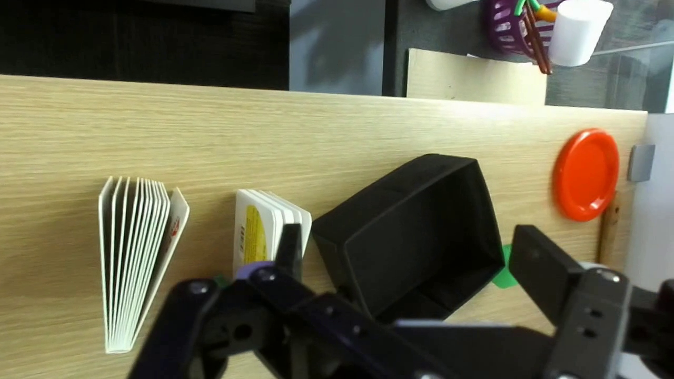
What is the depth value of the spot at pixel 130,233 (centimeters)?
The spot at pixel 130,233 appears at a camera distance of 21.8 cm.
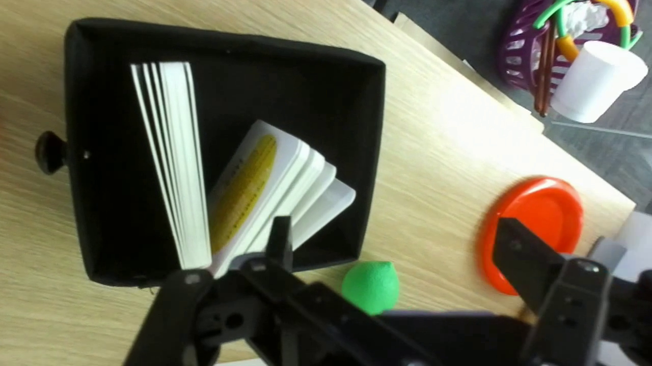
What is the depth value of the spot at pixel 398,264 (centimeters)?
The spot at pixel 398,264 appears at a camera distance of 36.2 cm.
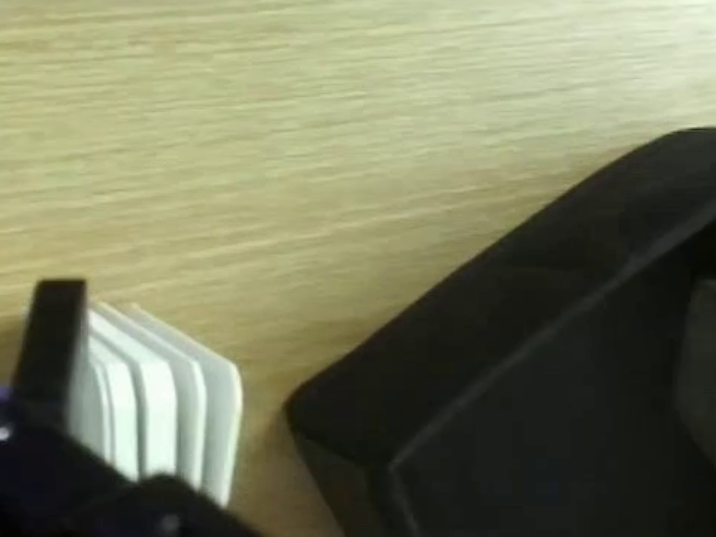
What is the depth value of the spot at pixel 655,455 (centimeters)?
The spot at pixel 655,455 appears at a camera distance of 37.6 cm.
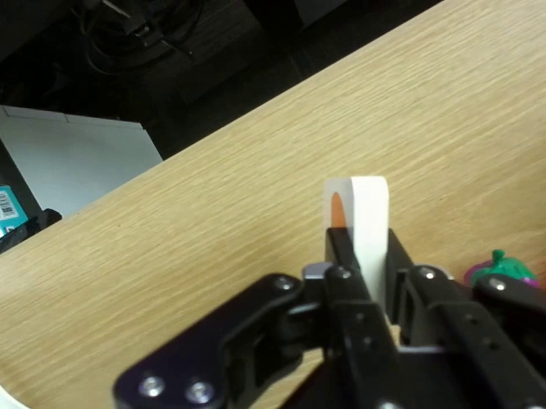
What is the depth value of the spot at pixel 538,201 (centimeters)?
The spot at pixel 538,201 appears at a camera distance of 26.8 cm.
